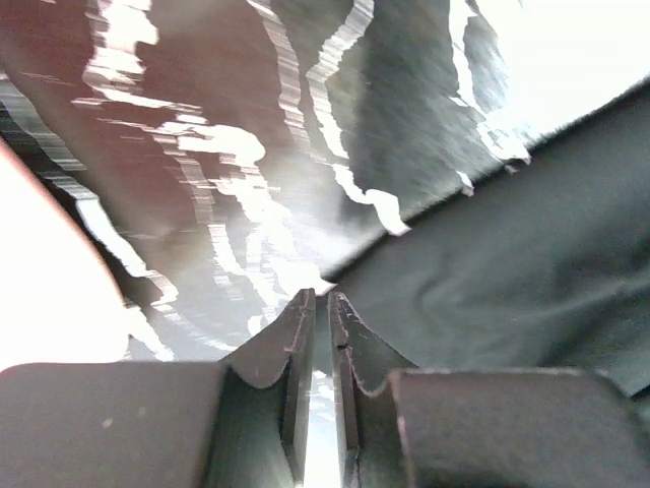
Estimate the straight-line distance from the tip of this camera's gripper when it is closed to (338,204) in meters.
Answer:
0.039

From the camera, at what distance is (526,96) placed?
123 mm

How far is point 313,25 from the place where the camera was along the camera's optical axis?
12.7 centimetres

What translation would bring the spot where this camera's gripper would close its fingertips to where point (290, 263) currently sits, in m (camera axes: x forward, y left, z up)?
(0.037, 0.015, 0.012)

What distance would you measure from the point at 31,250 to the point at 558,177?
0.234m

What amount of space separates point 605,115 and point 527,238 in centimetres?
4.8

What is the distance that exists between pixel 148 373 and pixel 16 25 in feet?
0.610

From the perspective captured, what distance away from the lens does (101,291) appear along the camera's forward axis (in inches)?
8.52

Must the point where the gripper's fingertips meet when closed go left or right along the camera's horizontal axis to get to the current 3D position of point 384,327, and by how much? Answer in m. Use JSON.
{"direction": "right", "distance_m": 0.030}

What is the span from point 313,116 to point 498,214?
7.7 cm

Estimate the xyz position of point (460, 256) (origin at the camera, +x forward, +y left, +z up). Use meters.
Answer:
(0.162, -0.055, -0.004)

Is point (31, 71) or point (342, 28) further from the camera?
point (31, 71)

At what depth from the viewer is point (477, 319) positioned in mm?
178

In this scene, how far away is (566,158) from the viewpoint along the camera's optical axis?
131mm

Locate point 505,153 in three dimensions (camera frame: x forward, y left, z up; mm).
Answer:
(135, -61, 32)

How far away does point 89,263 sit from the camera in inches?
8.16

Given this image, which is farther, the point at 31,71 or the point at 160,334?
the point at 160,334

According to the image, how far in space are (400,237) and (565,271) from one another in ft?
0.214

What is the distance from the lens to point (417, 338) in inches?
7.59

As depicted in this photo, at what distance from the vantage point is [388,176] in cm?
15.0

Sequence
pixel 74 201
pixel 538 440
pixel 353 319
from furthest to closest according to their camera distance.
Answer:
pixel 74 201, pixel 353 319, pixel 538 440

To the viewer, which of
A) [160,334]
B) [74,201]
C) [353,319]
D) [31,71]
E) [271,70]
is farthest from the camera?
[160,334]

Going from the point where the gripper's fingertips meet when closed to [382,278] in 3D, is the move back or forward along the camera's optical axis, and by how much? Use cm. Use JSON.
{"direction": "forward", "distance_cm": 2.8}

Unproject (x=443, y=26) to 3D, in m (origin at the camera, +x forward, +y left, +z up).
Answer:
(0.118, -0.035, 0.067)

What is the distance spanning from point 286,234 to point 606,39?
129 mm

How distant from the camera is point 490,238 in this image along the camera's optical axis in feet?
0.504
